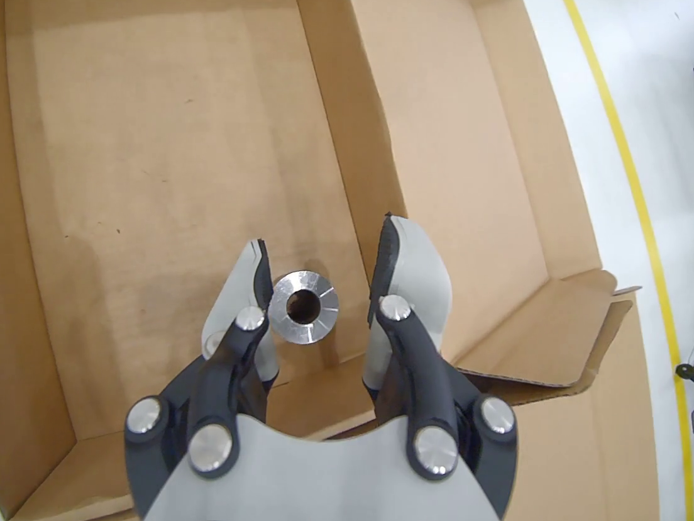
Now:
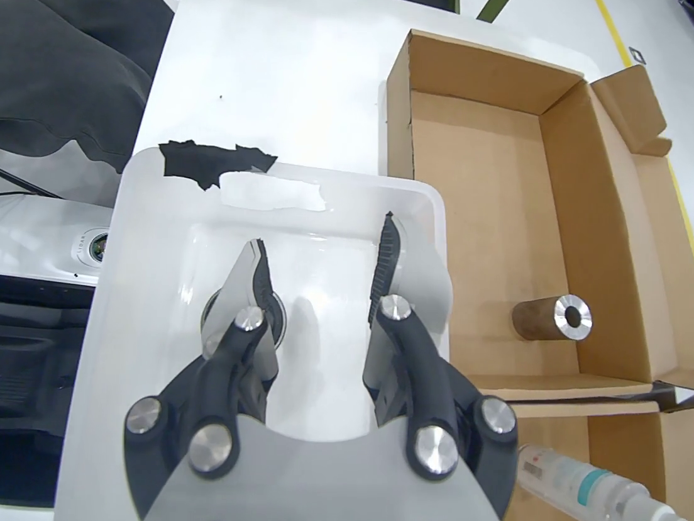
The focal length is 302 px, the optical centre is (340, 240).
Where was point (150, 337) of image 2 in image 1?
out of view
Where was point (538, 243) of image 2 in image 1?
[299, 178]
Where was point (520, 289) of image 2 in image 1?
[274, 257]
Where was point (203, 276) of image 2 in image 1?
out of view
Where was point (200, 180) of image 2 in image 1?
out of view
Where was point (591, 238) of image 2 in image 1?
[360, 152]
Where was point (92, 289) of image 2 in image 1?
out of view
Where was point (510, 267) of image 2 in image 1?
[252, 228]
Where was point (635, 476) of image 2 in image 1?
hidden
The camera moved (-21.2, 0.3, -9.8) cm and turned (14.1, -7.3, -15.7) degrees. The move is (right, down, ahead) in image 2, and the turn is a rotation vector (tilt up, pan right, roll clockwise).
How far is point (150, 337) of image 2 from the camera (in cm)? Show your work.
Match in image 1: out of view, so can't triangulate
Depth ≈ 22.5 cm
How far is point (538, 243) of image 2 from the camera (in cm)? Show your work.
Match in image 1: (299, 178)
Lens distortion: small
Corrected for the turn = (299, 178) rotated by (-14.1, 7.3, 15.7) degrees = (346, 249)
Disparity in x = 346 - 538 = -192 px
Pixels from centre = 346 - 340 = 6 px
Depth = (focal length · move right - pixels from centre · move ahead) / disparity = (302 · (-21.2) - 6 · (-9.8)) / (-192) = (-6402.4 - (-58.8)) / (-192) = -6343.6 / (-192) = 33.0 cm
